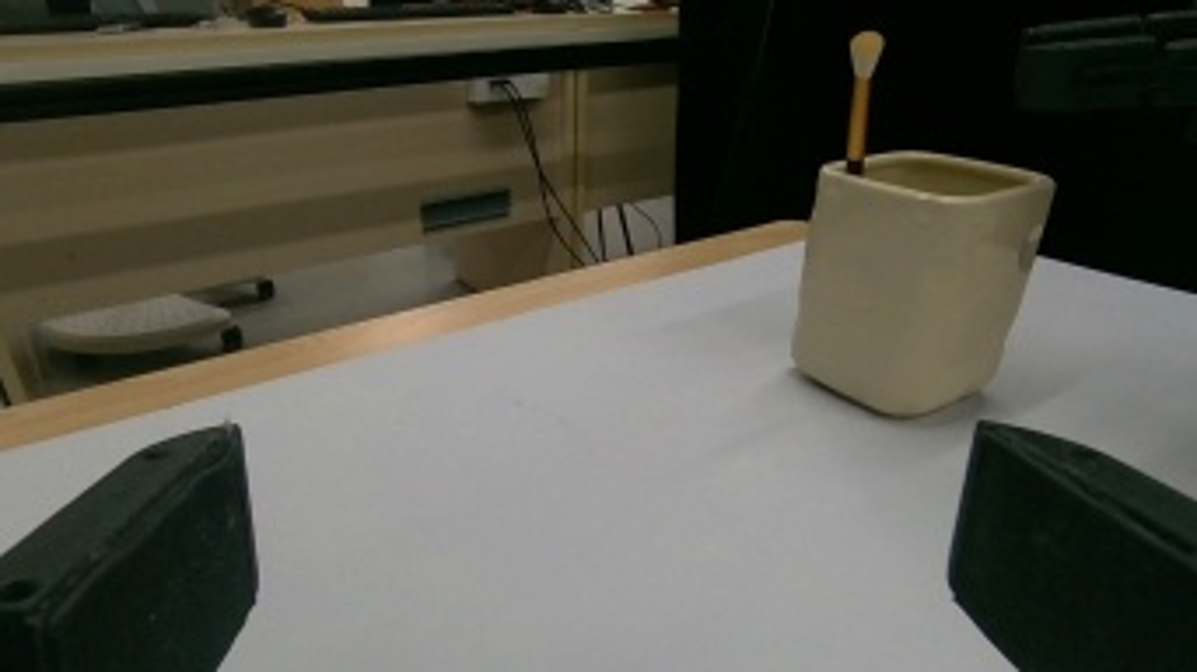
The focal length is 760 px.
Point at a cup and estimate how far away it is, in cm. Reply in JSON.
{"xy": [929, 225], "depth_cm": 31.3}
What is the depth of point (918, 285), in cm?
32.5
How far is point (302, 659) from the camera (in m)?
0.242
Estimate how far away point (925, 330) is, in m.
0.333
